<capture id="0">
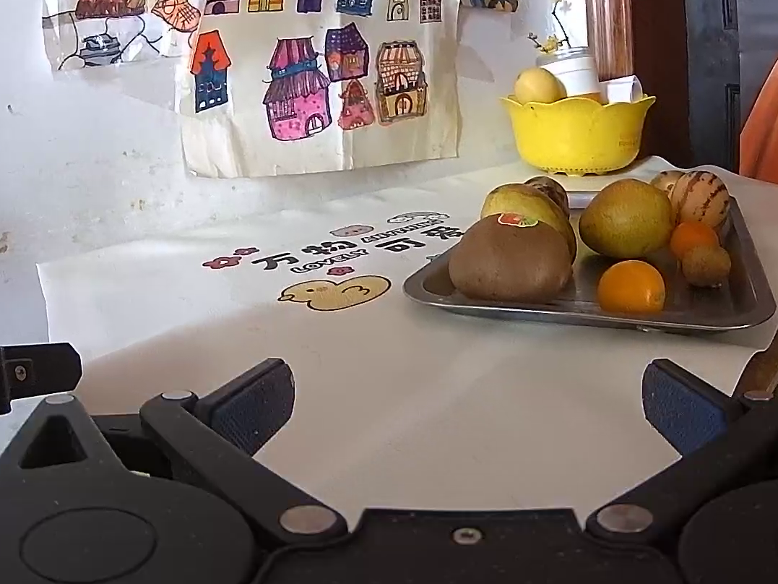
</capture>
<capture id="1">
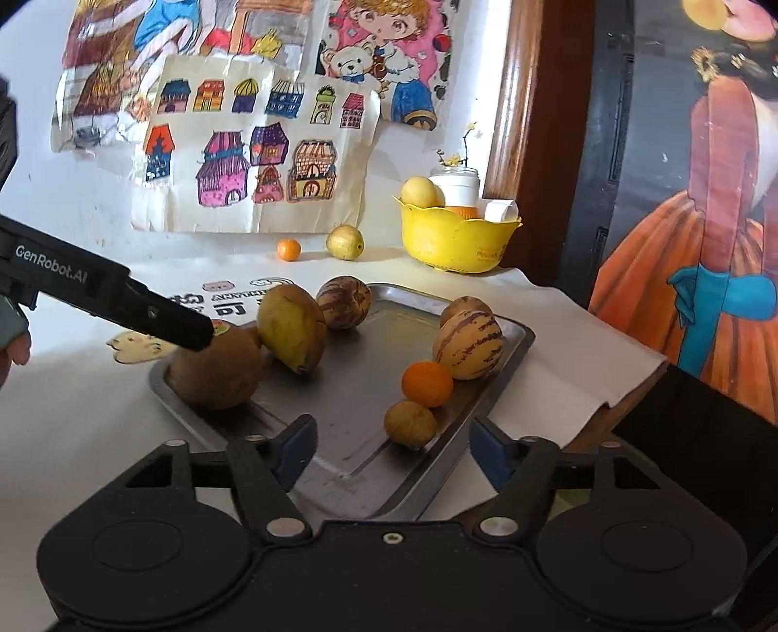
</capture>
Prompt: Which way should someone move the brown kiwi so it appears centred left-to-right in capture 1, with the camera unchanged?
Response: Right.

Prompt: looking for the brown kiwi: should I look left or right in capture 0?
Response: Right.

